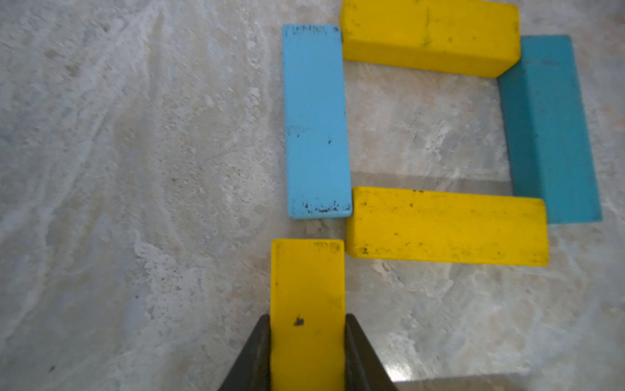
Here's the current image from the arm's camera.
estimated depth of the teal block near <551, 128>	0.107 meters.
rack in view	No.
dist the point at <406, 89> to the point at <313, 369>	0.133 meters.
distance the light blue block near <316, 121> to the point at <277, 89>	0.033 meters.
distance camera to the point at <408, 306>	0.108 meters.
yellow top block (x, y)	<429, 37>
